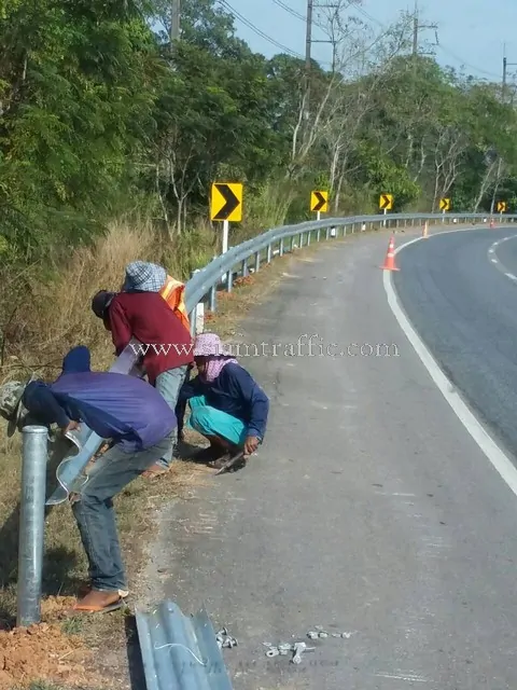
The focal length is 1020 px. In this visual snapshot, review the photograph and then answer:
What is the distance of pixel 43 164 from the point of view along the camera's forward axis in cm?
1057

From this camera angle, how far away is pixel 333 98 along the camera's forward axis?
1702 inches

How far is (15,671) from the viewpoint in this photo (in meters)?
4.08

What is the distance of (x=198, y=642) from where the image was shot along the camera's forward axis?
4363 millimetres

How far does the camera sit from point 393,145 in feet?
182

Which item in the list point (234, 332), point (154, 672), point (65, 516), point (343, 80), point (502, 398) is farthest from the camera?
point (343, 80)

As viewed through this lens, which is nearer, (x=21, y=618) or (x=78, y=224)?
(x=21, y=618)

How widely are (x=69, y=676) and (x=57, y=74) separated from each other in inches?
305

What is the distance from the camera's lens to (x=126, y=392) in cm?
453

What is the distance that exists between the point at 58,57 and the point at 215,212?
5.82 m

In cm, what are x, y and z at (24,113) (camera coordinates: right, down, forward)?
(-237, -234, 1027)

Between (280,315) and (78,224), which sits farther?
(280,315)

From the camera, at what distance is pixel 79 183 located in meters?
11.7

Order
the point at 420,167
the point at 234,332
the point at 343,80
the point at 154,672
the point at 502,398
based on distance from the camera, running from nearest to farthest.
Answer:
the point at 154,672 < the point at 502,398 < the point at 234,332 < the point at 343,80 < the point at 420,167

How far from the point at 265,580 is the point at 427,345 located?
7860 mm

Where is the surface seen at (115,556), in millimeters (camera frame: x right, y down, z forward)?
(-674, 999, 4793)

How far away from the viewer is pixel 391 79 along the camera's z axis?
4838cm

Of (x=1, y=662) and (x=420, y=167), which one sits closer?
(x=1, y=662)

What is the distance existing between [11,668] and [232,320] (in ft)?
31.3

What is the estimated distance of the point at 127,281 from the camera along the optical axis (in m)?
6.18

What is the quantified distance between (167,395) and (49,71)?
488 cm

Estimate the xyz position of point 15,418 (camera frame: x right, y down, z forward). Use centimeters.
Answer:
(-106, 32, 445)

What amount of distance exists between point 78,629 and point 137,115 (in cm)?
1004
